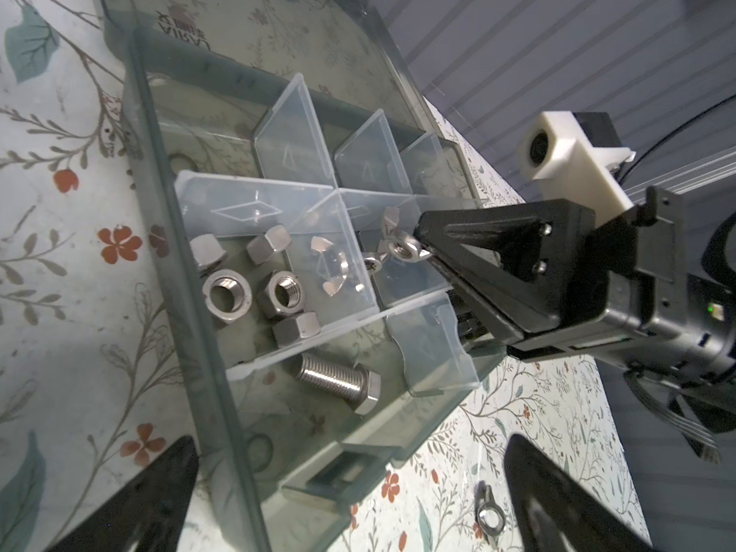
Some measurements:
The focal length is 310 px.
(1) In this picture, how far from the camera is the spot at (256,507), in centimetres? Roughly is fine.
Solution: 9 centimetres, roughly.
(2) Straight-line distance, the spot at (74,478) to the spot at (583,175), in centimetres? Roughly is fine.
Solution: Best guess: 26 centimetres.
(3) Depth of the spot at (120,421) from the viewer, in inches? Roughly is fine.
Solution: Around 4 inches.
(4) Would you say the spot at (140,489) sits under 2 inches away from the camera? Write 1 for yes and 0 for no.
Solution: 0
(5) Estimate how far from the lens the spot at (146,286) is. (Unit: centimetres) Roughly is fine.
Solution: It's about 13 centimetres away.
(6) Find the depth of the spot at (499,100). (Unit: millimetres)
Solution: 506 millimetres, roughly.
